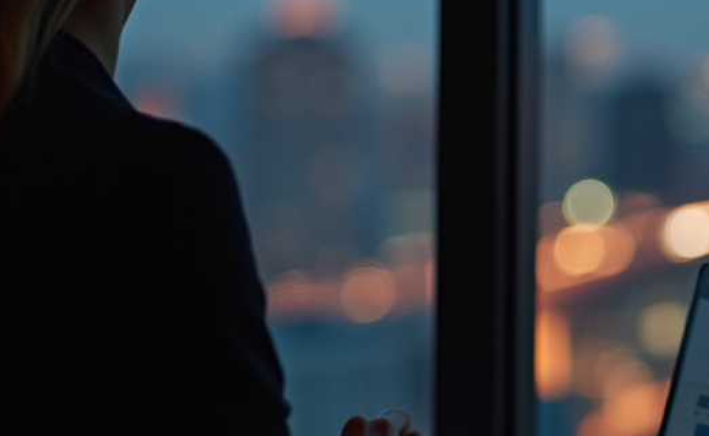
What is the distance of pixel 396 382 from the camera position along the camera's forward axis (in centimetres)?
196

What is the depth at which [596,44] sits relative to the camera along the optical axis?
1.85 m

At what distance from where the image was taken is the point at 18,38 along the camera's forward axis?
0.89 metres

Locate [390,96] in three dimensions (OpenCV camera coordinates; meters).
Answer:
(0.05, -0.18, 1.94)

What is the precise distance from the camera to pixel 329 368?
205cm

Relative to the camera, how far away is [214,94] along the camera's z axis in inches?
84.4

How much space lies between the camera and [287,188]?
6.89 feet

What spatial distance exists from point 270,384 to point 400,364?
3.68 feet

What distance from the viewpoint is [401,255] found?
6.36 ft

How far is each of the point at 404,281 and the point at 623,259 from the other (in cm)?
32

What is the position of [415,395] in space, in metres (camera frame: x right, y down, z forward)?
(0.09, 0.25, 1.93)

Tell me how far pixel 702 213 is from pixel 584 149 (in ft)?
0.63

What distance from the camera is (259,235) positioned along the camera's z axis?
6.90 ft

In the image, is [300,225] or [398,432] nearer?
[398,432]

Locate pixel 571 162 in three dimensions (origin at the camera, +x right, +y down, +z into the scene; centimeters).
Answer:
(31, -8, 187)

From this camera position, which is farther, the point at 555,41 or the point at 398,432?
the point at 555,41

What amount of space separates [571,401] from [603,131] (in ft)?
1.25

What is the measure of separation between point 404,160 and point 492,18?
0.27 meters

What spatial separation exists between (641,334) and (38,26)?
3.67 ft

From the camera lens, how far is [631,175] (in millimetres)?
1870
